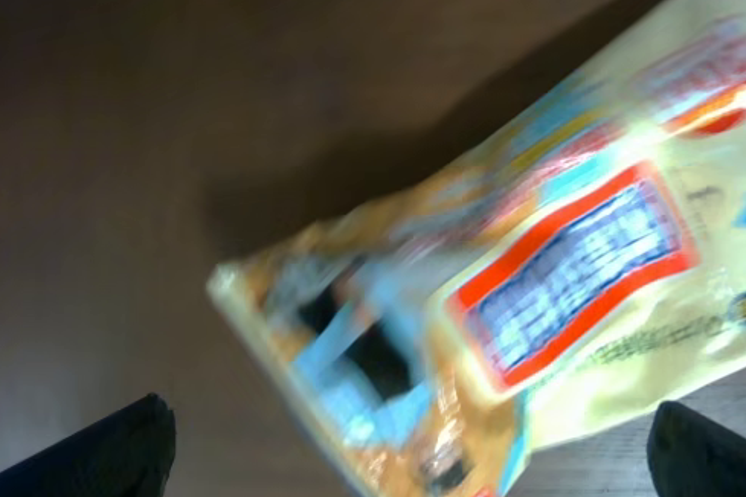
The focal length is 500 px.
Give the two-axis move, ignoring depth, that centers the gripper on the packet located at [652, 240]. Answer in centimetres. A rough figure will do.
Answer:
right by 8 cm / up by 1 cm
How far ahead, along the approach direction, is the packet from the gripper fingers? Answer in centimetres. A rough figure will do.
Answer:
7 cm
